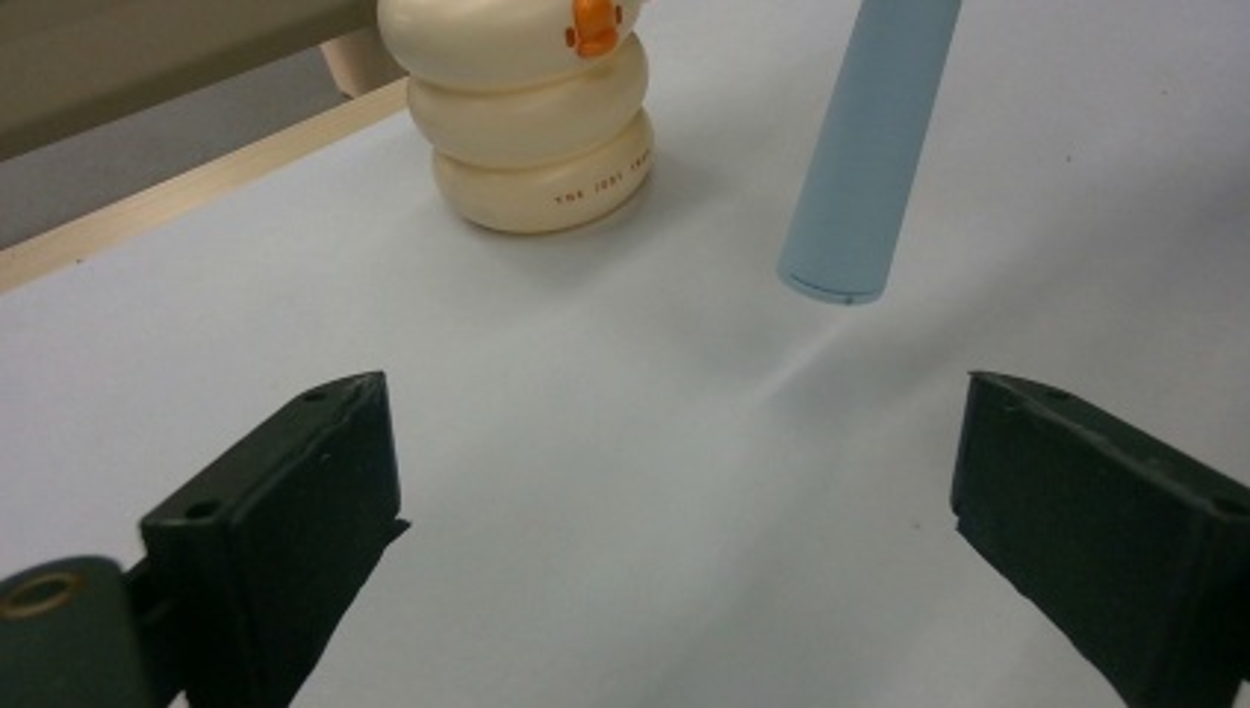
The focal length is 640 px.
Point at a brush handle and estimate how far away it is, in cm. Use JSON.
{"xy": [868, 151], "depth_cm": 16.6}
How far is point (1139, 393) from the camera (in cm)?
20.0
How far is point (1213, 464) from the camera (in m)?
0.181
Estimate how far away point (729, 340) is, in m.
0.235
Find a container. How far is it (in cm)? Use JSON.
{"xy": [538, 140], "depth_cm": 24.7}
